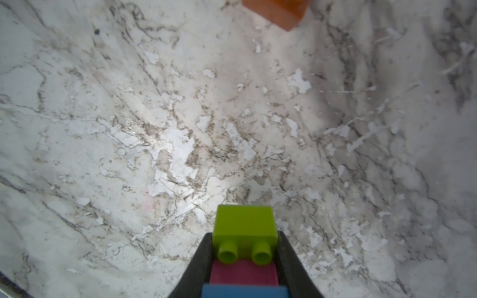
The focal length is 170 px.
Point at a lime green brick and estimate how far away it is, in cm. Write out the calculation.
Pixel: (244, 235)
Edges: (212, 233), (277, 236)
Apparent size = √((277 − 212)² + (236 − 233)²) = 65 px
Actual size ≈ 3.1 cm
Depth = focal length × actual size ÷ apparent size = 170 × 3.1 ÷ 65 = 8.1 cm
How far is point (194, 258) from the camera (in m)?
0.075
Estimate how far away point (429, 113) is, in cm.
12.3
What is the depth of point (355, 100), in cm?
11.5
